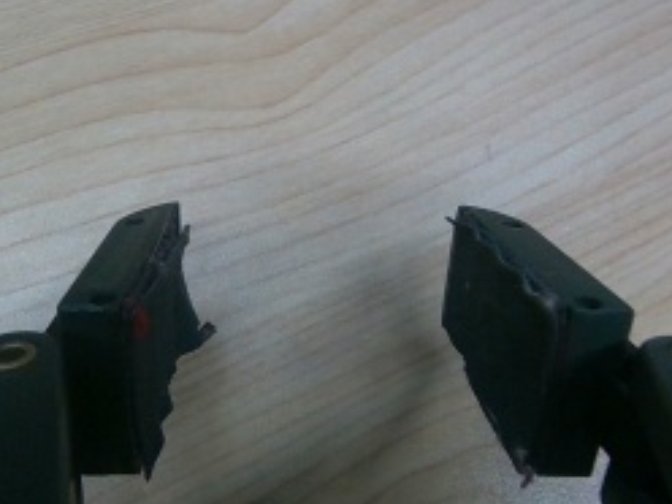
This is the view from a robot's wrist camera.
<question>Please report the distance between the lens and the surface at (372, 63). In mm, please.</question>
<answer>146 mm.</answer>
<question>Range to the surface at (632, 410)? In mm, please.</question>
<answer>69 mm.</answer>
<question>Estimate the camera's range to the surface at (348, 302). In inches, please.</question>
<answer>4.6 in.</answer>
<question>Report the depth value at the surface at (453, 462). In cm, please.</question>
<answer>10.7 cm.</answer>
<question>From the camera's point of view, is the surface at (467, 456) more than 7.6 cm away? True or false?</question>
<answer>True.</answer>
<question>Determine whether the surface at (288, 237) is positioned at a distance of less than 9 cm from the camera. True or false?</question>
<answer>False.</answer>
